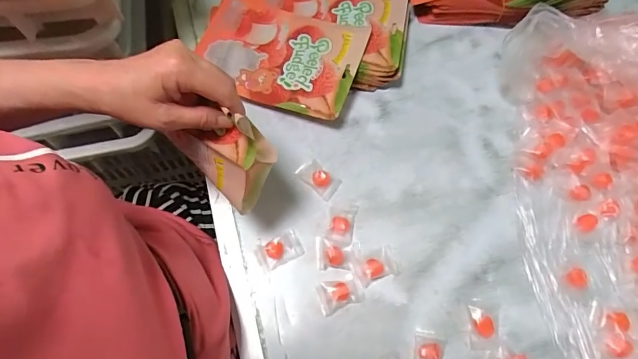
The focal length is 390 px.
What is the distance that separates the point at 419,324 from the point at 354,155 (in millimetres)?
214

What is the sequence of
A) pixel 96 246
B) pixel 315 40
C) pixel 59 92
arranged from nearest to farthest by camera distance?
pixel 96 246, pixel 59 92, pixel 315 40

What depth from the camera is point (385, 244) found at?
461mm

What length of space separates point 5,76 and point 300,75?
1.055ft

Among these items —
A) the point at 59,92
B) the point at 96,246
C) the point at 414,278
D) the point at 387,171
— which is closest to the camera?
the point at 96,246

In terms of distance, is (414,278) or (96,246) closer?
(96,246)

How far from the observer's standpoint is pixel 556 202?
47.7 centimetres

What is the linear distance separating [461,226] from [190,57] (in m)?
0.347

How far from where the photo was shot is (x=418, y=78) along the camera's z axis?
55.8cm

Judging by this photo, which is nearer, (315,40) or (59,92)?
(59,92)

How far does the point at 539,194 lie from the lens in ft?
1.580

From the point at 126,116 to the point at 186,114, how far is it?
49mm

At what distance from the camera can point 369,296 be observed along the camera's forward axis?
17.18 inches

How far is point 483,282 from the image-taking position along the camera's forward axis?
44.4cm

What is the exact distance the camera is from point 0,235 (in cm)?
22.7

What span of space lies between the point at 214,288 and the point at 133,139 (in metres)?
0.362

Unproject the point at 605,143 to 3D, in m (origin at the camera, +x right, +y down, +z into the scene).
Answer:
(0.354, -0.045, 0.486)

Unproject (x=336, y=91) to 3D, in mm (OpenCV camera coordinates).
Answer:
(22, -116, 514)

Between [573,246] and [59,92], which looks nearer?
[59,92]

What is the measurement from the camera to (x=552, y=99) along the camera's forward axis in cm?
52.3

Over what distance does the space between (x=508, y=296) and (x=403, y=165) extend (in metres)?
0.191

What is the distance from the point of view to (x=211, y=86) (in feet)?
1.121

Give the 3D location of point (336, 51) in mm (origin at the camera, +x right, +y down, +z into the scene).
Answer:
(24, -178, 548)
